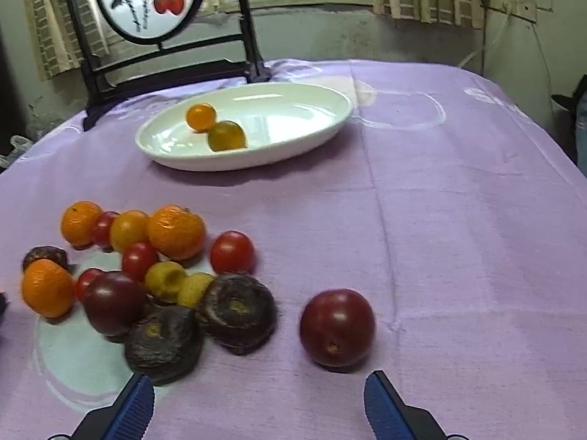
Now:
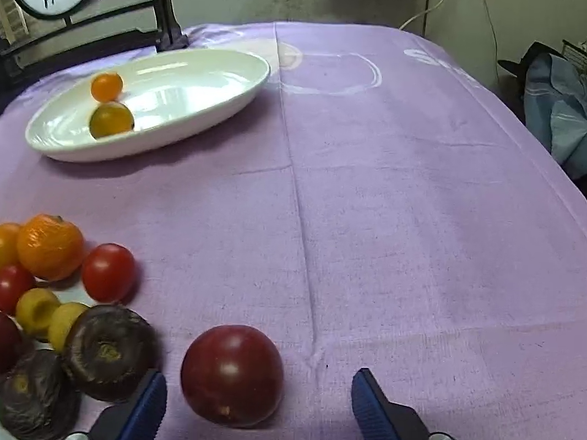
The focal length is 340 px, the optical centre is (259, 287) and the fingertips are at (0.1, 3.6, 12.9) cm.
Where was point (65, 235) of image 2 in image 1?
[193, 223]
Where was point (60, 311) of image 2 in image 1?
[191, 279]
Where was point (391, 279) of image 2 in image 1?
[452, 272]
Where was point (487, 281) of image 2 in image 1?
[529, 279]
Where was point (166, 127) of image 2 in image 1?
[272, 148]
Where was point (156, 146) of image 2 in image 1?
[260, 163]
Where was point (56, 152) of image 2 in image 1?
[170, 159]
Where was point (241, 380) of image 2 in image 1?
[348, 325]
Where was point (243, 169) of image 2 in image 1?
[334, 188]
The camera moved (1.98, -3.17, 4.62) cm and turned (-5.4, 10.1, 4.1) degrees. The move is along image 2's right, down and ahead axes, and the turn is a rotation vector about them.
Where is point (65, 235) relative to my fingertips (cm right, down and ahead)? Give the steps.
Same point in image 1: (193, 223)
Lens distortion: too large to triangulate
Depth ~ 16.4 cm
Right of the camera ~ -10.7 cm
Down from the camera ~ -2.9 cm
From the fingertips = (right, down, depth) - fingertips = (-10.7, -2.9, 16.4) - (0.1, 3.6, 12.9) = (-10.8, -6.5, 3.5) cm
Between the fingers? no
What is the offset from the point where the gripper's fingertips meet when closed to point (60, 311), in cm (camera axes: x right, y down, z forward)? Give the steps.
Same point in image 1: (191, 279)
Lens distortion: too large to triangulate
Depth ~ 14.3 cm
Right of the camera ~ -9.6 cm
Down from the camera ~ 1.2 cm
From the fingertips = (right, down, depth) - fingertips = (-9.6, 1.2, 14.3) - (0.1, 3.6, 12.9) = (-9.7, -2.4, 1.4) cm
Between the fingers? no
